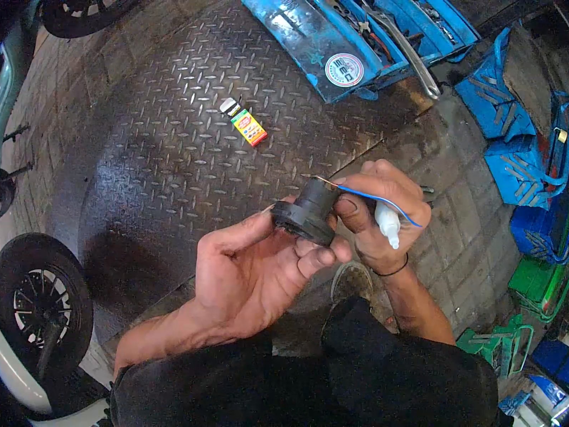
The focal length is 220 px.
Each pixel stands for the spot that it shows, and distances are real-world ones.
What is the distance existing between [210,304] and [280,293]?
5.9 centimetres

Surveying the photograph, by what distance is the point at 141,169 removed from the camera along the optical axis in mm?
467

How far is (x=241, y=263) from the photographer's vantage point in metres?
0.180

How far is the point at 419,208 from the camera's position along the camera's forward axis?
0.159m

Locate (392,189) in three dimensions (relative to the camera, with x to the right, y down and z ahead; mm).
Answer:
(81, -18, 151)

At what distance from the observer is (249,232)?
161 mm

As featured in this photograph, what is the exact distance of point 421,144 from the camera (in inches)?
18.09

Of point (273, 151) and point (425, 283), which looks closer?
point (273, 151)

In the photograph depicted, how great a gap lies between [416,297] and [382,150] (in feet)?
1.153

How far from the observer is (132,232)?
1.571 ft

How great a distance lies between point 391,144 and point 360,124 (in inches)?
3.56

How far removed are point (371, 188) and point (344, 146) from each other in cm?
34.0

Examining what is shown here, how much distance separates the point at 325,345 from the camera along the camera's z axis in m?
0.475

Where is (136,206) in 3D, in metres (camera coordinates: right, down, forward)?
(-0.385, -0.018, 0.478)

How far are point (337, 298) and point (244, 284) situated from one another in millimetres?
361

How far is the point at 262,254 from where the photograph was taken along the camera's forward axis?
0.196m

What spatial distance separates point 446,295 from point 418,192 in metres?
0.590

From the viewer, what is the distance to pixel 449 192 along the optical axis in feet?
1.552

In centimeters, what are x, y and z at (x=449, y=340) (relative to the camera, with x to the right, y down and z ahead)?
(26.9, 21.3, 24.0)
